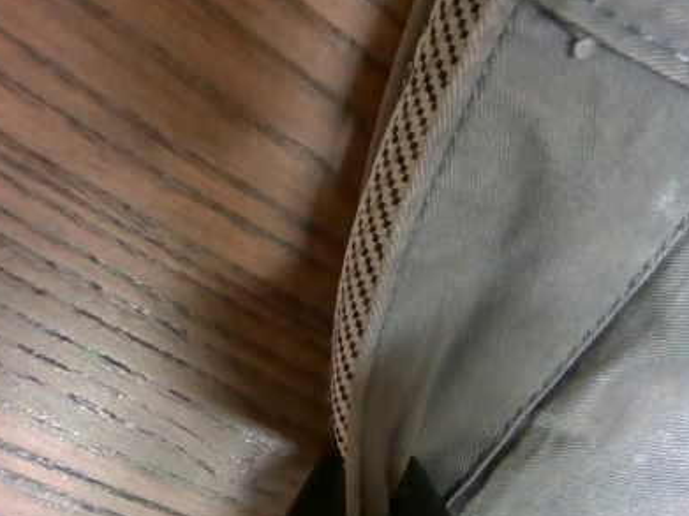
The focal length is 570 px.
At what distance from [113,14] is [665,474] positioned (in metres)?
0.122

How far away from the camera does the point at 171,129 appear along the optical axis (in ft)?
0.272

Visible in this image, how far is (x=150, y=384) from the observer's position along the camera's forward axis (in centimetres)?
9.5

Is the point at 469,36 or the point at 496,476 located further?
the point at 496,476

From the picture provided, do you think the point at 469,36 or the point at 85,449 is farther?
the point at 85,449

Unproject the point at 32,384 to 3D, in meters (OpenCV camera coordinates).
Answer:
(-0.050, 0.020, 0.093)

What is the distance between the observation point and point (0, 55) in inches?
3.07

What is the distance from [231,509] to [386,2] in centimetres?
8.9

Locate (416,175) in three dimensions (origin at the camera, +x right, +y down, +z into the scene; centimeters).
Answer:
(1.0, -1.1, 7.9)

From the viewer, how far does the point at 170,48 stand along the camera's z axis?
0.261ft

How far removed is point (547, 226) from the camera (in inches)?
3.50

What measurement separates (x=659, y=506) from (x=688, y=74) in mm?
82

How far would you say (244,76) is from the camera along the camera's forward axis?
0.081m

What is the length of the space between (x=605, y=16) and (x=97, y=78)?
0.071 meters

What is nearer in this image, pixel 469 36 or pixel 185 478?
pixel 469 36

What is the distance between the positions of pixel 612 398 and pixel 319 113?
7.0cm

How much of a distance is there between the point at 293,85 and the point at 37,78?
34 mm

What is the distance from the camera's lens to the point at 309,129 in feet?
0.277

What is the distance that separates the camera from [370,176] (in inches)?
3.29

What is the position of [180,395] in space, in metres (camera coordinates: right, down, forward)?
(-0.027, 0.023, 0.096)

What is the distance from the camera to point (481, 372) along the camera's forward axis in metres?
0.096
